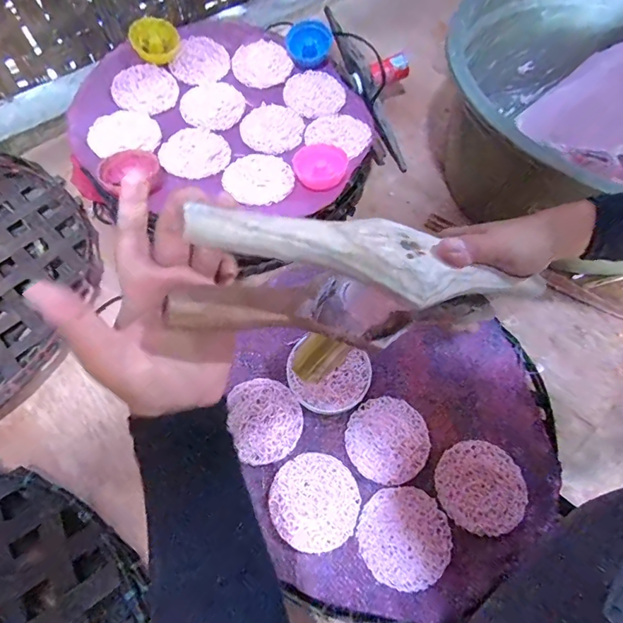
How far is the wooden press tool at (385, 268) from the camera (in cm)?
27.6
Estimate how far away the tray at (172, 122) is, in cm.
55.4
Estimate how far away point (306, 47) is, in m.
0.564
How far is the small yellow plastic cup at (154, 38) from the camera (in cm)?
56.4
